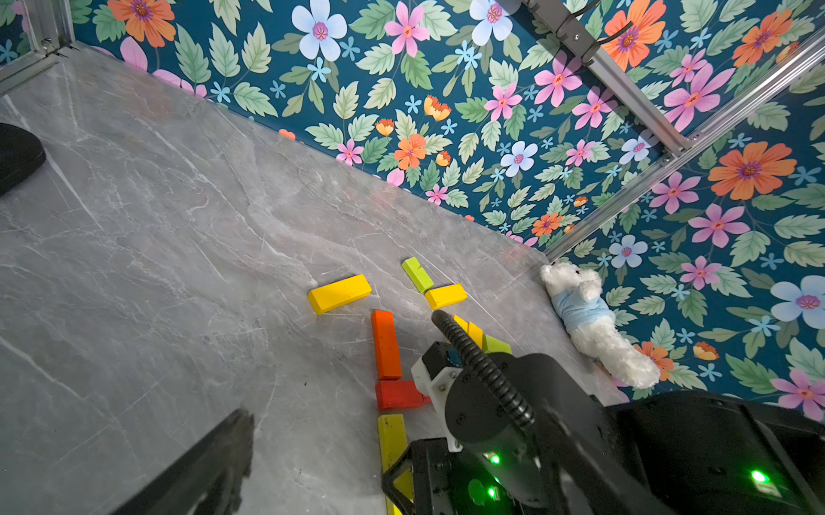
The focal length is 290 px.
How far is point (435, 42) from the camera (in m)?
0.515
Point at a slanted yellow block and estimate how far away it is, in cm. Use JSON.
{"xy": [391, 422], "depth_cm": 32.9}
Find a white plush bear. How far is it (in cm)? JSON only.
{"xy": [574, 285], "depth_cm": 70.2}
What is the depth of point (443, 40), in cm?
51.4
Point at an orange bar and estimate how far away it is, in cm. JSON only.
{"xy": [388, 358], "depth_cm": 37.8}
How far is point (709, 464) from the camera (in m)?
0.126
